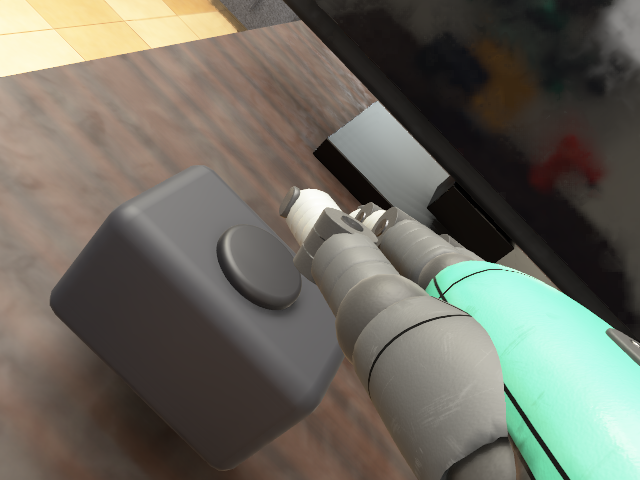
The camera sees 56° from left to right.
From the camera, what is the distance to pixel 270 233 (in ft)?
1.097

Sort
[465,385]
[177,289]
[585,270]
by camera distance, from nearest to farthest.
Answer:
[465,385] < [177,289] < [585,270]

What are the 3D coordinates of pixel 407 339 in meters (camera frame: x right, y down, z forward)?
(0.016, 0.018, 0.112)

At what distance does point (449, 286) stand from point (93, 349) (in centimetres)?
24.7

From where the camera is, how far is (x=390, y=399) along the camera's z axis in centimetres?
10.9

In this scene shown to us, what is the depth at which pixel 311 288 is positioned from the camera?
13.36 inches

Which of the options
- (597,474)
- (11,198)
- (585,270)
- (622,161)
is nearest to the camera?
(597,474)

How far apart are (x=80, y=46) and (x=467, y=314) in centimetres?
229.3

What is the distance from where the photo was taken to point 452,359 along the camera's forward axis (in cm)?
10.4

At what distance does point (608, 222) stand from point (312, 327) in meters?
0.553

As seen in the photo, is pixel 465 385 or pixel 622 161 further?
pixel 622 161

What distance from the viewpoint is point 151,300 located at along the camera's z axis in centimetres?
29.1

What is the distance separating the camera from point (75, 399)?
13.94 inches

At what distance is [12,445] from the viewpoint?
1.035 feet

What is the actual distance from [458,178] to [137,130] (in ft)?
1.419

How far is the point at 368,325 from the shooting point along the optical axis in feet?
0.397

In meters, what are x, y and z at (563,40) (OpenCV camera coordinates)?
(0.274, -0.224, 0.676)

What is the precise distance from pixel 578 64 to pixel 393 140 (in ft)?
0.965

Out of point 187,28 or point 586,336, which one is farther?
point 187,28

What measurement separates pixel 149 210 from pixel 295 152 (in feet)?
1.506

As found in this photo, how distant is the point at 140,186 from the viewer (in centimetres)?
50.8

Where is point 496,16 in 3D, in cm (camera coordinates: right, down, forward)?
(20.2, -25.6, 68.9)
